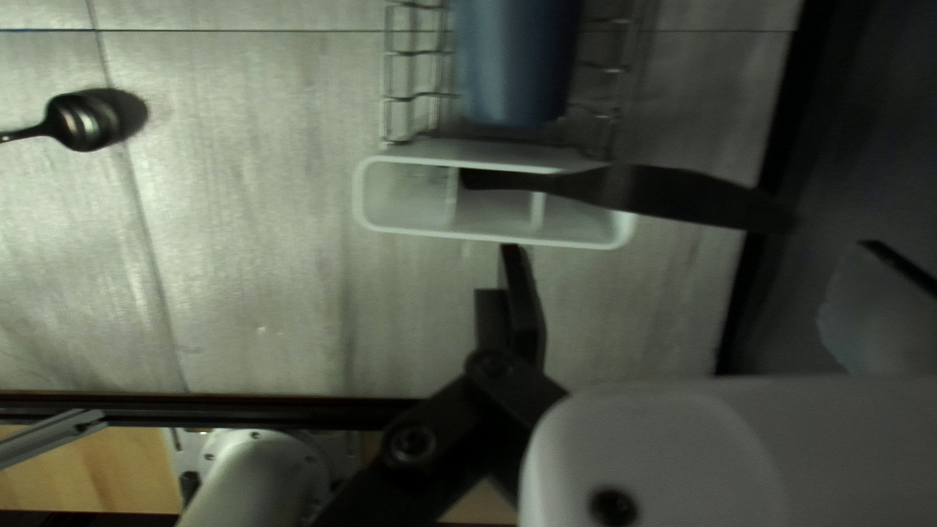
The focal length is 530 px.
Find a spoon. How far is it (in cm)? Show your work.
Position in the image: (83, 119)
Endpoints: (59, 141), (64, 94)
Apparent size = √((64 − 59)² + (141 − 94)²) = 47 px
Actual size ≈ 3.3 cm
Depth = focal length × actual size / apparent size = 530 × 3.3 / 47 = 37.2 cm
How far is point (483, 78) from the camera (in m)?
0.29
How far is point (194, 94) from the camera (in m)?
0.38
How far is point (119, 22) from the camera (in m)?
0.36
